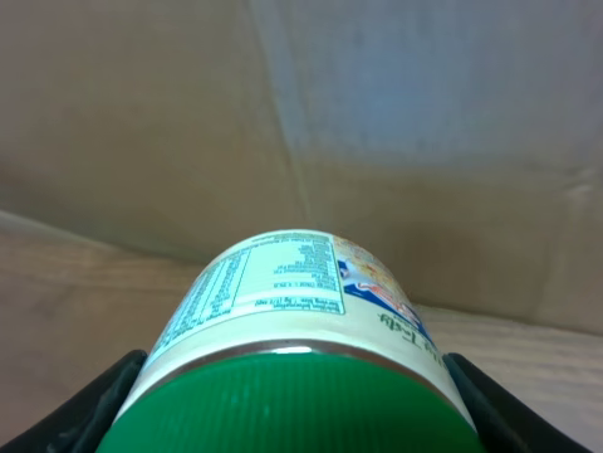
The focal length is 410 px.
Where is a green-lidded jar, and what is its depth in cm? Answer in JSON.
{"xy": [293, 366], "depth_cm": 6.5}
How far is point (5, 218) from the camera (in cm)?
53.4
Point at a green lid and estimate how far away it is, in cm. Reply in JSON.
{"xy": [309, 402], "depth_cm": 6.0}
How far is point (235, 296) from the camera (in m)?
0.08
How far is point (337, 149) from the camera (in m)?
0.22
